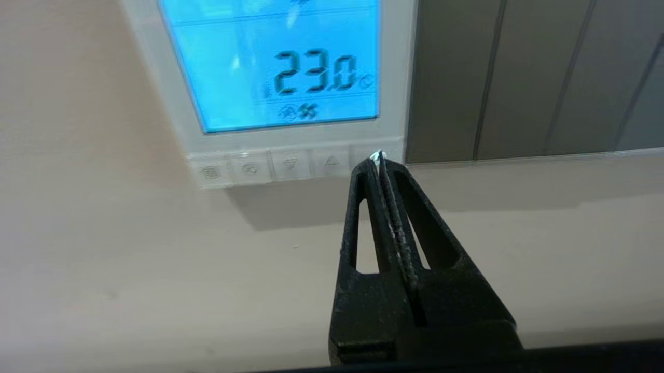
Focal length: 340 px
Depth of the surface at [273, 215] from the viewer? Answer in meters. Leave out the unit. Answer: 0.170
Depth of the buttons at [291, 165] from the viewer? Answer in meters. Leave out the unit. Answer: 0.132
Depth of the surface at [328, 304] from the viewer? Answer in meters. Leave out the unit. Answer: 0.219
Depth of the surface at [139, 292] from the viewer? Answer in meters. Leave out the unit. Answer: 0.204
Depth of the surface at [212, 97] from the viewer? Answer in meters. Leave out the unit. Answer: 0.114
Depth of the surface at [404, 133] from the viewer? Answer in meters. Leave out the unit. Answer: 0.126
